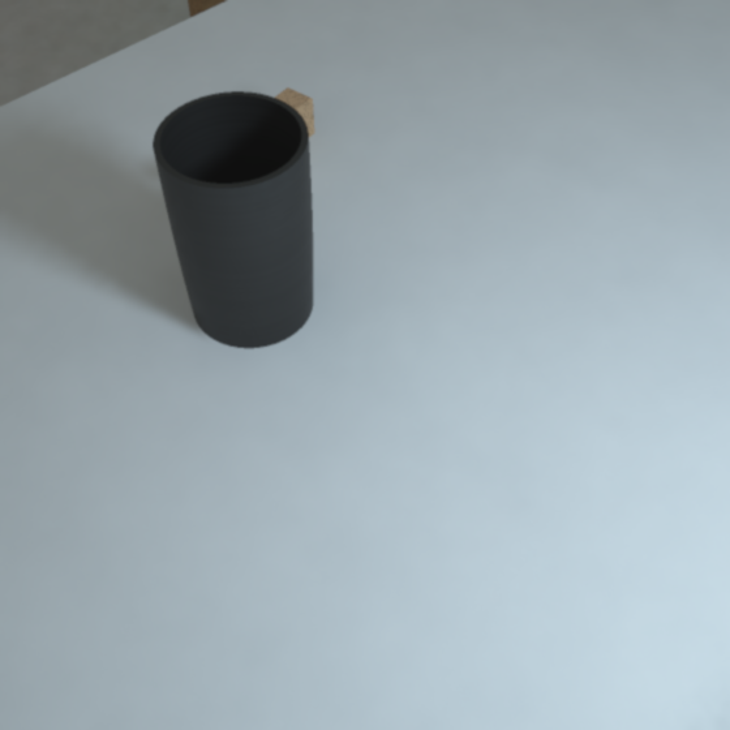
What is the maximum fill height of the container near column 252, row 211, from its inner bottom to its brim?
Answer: about 12 centimeters
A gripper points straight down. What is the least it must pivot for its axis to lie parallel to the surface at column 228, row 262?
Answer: about 1 deg
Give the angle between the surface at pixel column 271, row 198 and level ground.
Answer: about 90 deg
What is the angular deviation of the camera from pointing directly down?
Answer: about 40 deg
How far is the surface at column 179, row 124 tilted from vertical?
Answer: about 1 deg
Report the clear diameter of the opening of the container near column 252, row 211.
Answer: about 7 centimeters
